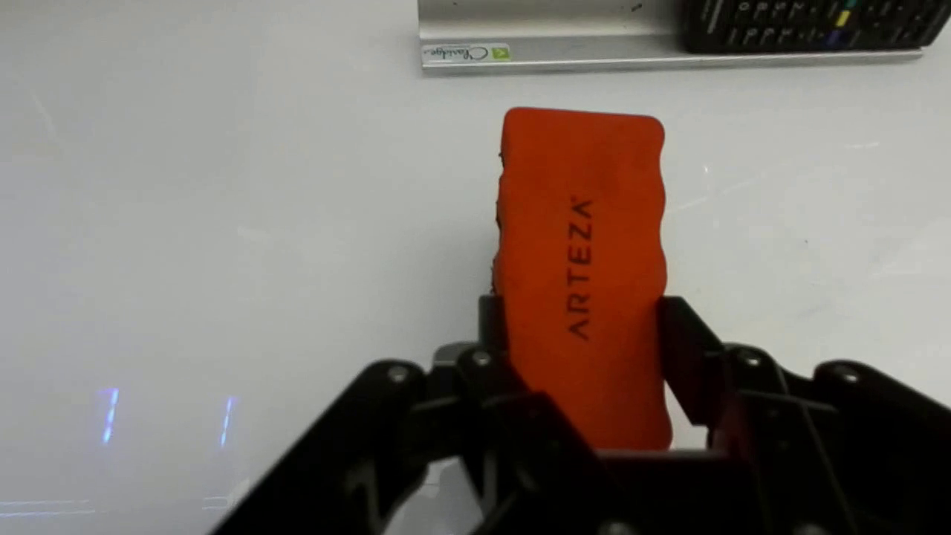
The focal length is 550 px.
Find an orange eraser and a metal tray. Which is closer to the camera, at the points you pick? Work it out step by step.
Orange eraser: pixel (583, 184), depth ≈ 17.0 cm
Metal tray: pixel (558, 53), depth ≈ 31.3 cm
Depths: 17.0 < 31.3
Closer to the camera: orange eraser
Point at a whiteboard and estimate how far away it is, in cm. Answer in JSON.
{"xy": [223, 260], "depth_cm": 24.8}
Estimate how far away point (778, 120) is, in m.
0.32
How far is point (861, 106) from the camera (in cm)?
32.4
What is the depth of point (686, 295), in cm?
25.4
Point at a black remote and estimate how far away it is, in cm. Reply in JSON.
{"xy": [810, 27], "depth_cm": 31.4}
